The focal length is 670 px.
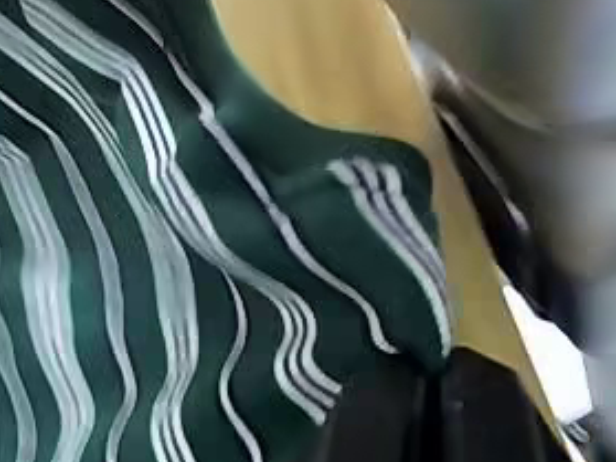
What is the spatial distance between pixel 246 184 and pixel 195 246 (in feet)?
0.063

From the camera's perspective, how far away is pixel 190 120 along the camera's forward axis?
0.599 feet

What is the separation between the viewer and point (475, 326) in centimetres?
15.6

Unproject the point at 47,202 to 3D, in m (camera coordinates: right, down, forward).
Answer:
(-0.071, -0.007, 0.202)

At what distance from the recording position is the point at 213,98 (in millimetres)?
181

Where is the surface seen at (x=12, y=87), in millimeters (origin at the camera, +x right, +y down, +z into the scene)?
(-85, -41, 218)

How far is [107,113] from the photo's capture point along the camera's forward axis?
0.199 m

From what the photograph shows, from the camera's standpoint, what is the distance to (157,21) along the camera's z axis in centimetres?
19.1

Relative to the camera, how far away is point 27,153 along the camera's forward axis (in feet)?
0.704

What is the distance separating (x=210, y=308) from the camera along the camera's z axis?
15.4 cm

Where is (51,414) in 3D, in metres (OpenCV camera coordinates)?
(-0.059, 0.043, 0.165)

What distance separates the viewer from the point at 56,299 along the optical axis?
183 millimetres

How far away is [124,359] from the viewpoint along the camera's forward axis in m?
0.162
